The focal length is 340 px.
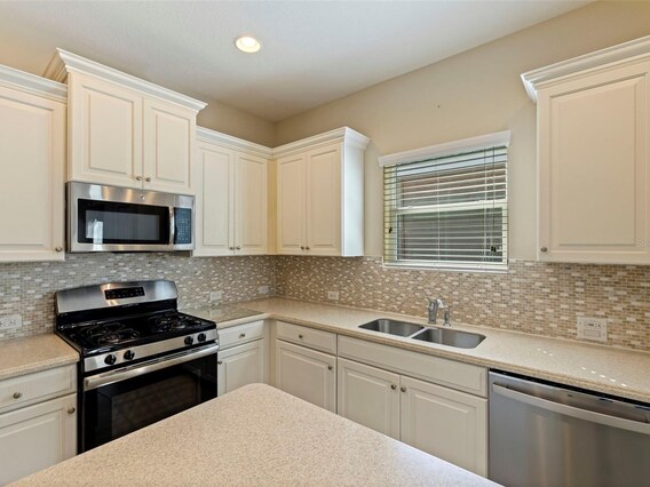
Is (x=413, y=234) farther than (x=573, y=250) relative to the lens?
Yes

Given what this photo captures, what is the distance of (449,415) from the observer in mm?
1839

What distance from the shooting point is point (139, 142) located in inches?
84.0

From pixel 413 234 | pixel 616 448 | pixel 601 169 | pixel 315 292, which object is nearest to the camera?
pixel 616 448

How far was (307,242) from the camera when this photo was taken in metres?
2.94

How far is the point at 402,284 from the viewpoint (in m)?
2.67

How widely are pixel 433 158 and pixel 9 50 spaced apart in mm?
2815

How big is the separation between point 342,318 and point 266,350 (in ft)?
2.30

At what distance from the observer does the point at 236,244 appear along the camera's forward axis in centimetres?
289

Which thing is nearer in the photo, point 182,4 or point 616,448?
point 616,448

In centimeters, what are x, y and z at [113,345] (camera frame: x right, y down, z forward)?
(-114, 55, 179)

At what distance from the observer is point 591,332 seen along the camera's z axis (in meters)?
1.95

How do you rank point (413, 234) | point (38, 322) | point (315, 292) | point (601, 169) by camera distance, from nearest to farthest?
point (601, 169) → point (38, 322) → point (413, 234) → point (315, 292)

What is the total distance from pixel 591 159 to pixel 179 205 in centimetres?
239

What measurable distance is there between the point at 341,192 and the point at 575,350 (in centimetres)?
175

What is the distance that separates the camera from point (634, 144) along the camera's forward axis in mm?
1606

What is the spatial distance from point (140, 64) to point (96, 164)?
3.25ft

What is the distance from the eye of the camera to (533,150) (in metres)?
2.14

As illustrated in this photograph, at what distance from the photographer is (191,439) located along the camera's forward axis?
3.00 feet

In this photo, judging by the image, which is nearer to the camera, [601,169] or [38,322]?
[601,169]

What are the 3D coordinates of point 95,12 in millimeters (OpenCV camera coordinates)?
(-1302, -1313, 1882)

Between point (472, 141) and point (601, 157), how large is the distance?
79cm

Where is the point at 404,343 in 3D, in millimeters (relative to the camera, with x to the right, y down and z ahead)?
(455, 578, 1995)
